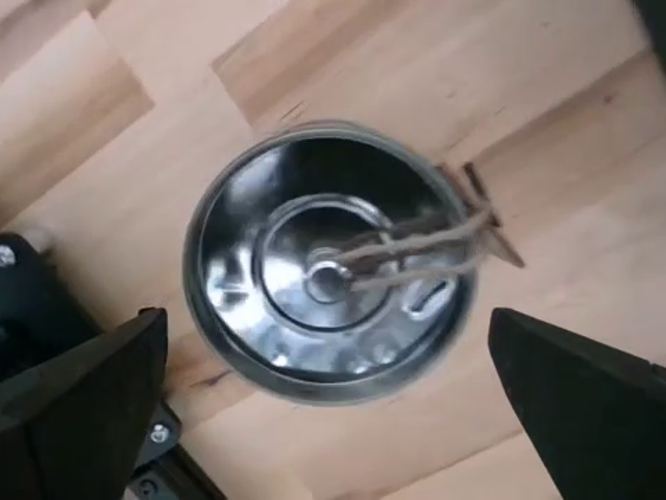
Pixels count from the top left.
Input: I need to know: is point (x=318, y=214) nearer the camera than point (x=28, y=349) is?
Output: yep
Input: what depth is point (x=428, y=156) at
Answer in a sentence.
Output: Its depth is about 0.20 m.
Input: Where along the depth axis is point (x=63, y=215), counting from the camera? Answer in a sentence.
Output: It's about 0.20 m away.
